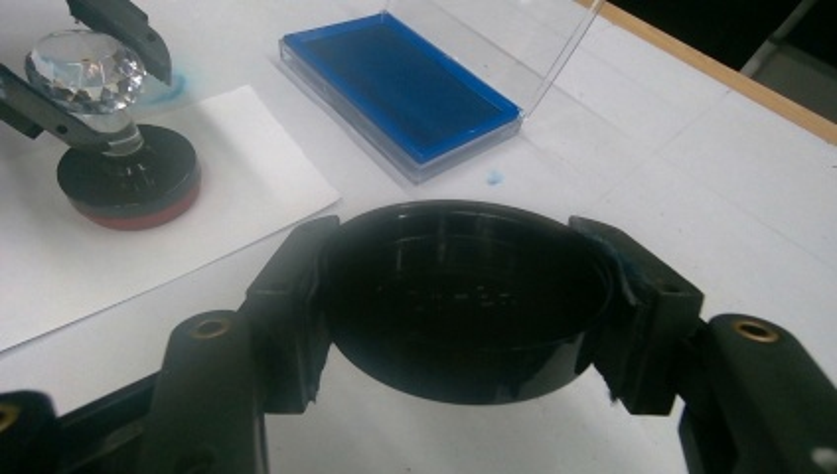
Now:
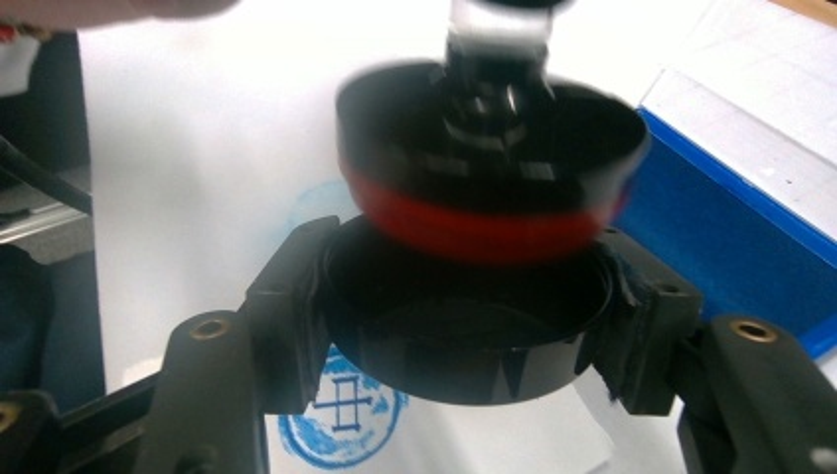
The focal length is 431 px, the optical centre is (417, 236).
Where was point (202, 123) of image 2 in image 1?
out of view
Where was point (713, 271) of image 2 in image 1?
[414, 102]
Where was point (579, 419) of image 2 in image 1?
[318, 189]
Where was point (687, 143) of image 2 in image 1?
[414, 34]
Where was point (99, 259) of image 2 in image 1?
out of view
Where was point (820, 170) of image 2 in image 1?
[506, 61]
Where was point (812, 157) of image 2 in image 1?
[504, 54]
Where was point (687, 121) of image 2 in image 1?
[428, 30]
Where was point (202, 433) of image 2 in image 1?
on the gripper
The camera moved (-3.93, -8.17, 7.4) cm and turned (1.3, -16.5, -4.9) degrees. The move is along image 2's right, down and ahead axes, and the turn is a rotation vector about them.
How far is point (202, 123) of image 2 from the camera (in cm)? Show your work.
In image 1: out of view, so can't triangulate
Estimated depth ≈ 24.9 cm
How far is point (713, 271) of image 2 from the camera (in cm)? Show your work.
In image 1: (414, 102)
Lens distortion: small
With the camera's turn undone = (414, 102) rotated by (-1.3, 16.5, 4.9) degrees = (553, 113)
Shift in x = 553 − 713 = -160 px
Pixels from centre = 553 − 417 = 136 px
Depth = (focal length × move right − pixels from centre × move ahead) ÷ shift = (431 × (-3.93) − 136 × 7.4) ÷ (-160) = (-1693.83 − 1006.4) ÷ (-160) = -2700.23 ÷ (-160) = 16.9 cm
